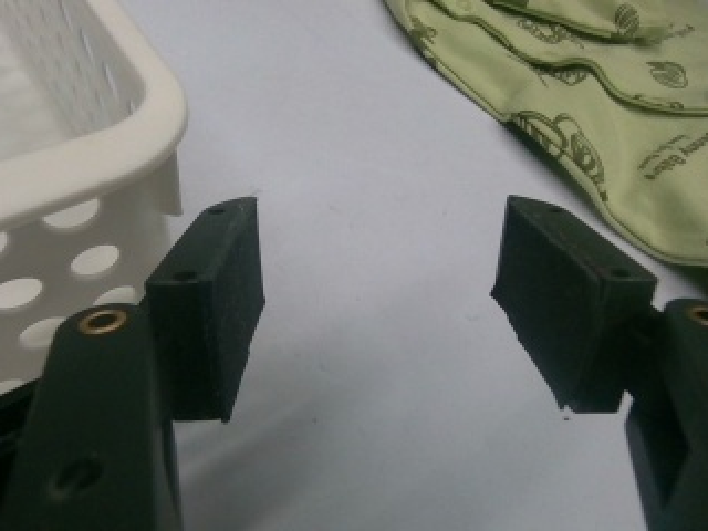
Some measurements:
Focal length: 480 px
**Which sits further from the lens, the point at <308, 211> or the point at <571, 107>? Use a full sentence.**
Comparing the point at <308, 211> and the point at <571, 107>, the more distant object is the point at <571, 107>.

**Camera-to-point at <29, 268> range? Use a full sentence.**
The distance from the camera to the point at <29, 268> is 8.1 cm.

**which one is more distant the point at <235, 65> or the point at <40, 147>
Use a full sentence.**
Depth comparison of the point at <235, 65> and the point at <40, 147>: the farther is the point at <235, 65>.

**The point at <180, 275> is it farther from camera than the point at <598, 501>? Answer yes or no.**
No.

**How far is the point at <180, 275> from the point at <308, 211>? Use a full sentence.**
The point at <308, 211> lies at a distance from the point at <180, 275> of about 9.9 cm.

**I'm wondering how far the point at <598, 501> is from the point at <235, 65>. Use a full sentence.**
The straight-line distance between the point at <235, 65> and the point at <598, 501> is 21.3 cm.

